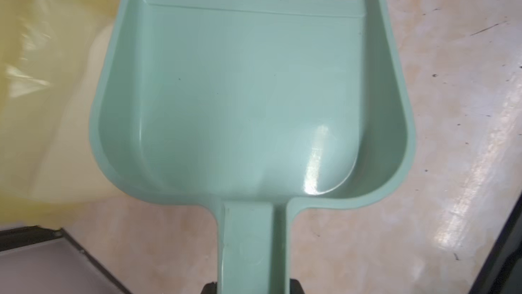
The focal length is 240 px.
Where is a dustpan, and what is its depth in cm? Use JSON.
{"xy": [252, 88], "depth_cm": 14.1}
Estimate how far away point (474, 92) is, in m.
0.27
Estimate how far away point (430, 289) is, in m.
0.28
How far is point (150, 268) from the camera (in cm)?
44.1
